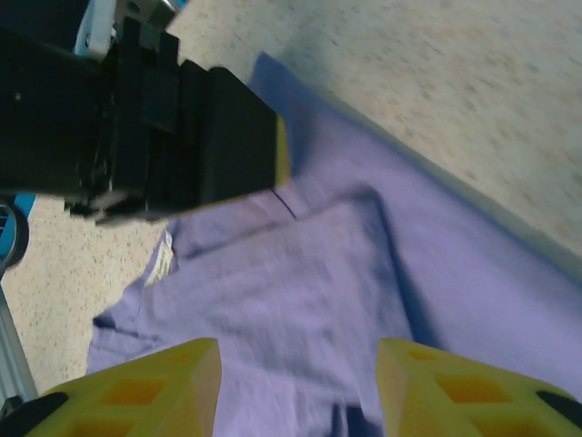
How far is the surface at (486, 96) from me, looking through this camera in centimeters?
15.7 centimetres.
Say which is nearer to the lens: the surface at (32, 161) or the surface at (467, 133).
The surface at (32, 161).
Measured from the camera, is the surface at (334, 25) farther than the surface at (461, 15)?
Yes.
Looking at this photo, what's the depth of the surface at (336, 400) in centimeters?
18.4 centimetres.
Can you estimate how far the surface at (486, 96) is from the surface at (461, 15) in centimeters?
4.4 centimetres.
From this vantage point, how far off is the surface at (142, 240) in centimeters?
29.0 centimetres.
